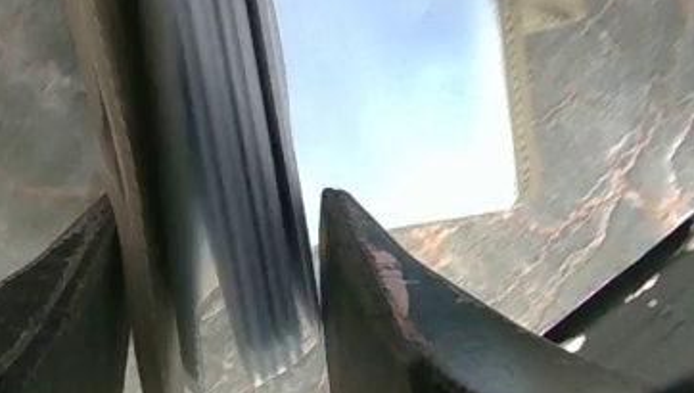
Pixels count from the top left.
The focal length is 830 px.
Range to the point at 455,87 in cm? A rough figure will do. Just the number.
21

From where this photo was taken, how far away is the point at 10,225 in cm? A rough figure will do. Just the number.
18

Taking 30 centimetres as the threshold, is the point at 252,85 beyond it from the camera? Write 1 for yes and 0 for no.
0

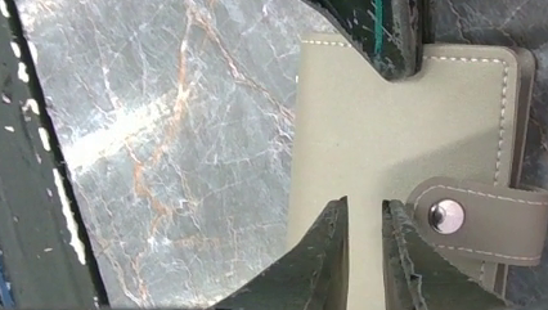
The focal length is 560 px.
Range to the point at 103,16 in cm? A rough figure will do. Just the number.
26

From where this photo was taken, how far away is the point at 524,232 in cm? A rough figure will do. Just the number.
14

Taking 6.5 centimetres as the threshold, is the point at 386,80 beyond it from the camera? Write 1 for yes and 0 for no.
1

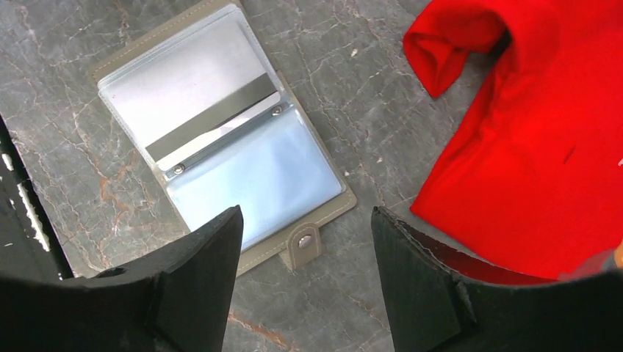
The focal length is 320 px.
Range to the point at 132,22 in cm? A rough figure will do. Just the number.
20

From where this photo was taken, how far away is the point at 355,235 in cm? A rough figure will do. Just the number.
22

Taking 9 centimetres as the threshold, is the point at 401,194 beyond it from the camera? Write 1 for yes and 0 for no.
1

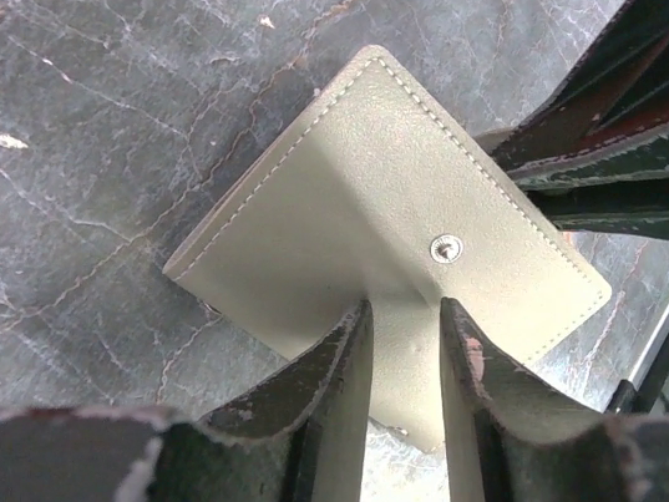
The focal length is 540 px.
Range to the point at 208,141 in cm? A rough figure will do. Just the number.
15

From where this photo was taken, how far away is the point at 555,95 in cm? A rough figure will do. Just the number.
14

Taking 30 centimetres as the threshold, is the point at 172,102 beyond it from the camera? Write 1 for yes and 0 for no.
0

